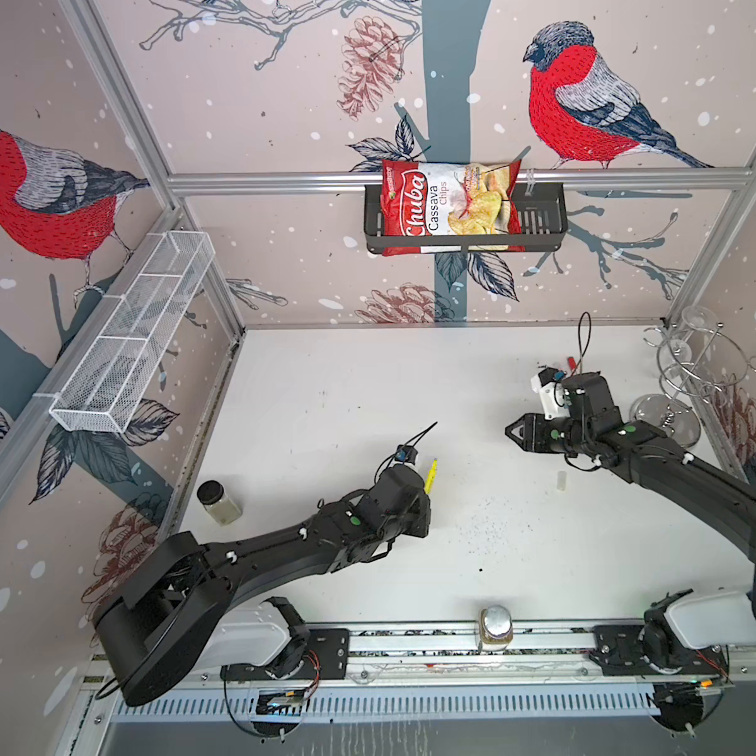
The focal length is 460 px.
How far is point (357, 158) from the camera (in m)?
0.934
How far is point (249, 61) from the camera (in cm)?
81.0
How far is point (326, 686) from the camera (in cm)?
72.0
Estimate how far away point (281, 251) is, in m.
1.098
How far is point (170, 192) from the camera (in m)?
0.945
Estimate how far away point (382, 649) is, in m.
0.765
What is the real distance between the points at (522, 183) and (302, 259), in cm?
55.3
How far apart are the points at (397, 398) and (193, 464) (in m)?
0.482
